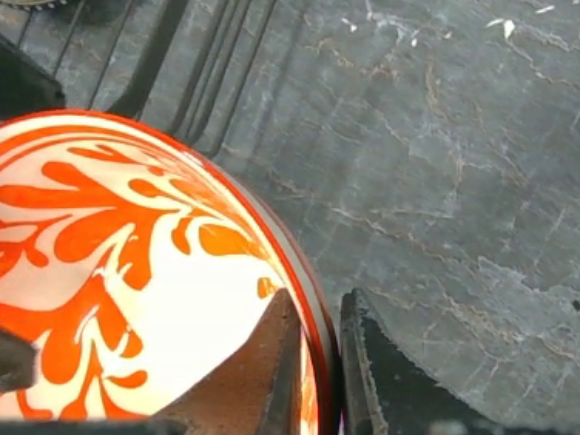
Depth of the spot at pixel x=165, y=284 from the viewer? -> 0.181 m
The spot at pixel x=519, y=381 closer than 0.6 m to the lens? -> yes
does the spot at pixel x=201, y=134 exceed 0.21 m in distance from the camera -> yes
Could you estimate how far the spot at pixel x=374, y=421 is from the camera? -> 0.075 m
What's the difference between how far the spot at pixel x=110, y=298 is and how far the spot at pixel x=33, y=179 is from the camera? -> 0.026 m
